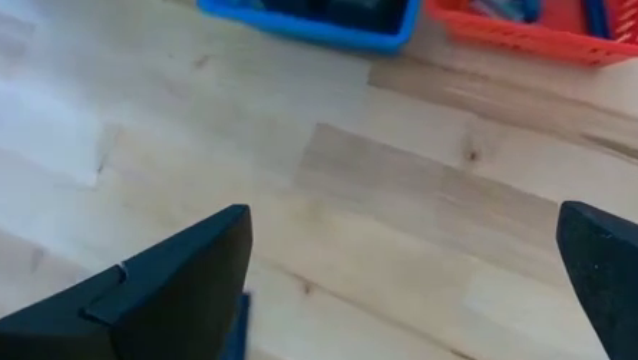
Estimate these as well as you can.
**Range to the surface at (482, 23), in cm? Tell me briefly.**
The distance from the camera to the surface at (482, 23) is 20.8 centimetres.

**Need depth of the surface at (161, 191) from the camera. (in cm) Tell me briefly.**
The camera is separated from the surface at (161, 191) by 30.1 centimetres.

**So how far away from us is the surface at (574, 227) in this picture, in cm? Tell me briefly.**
The surface at (574, 227) is at a depth of 9.5 centimetres.

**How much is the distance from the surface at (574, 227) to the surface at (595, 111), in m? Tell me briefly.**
The Euclidean distance from the surface at (574, 227) to the surface at (595, 111) measures 0.184 metres.

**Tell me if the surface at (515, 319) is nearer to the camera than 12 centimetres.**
nope

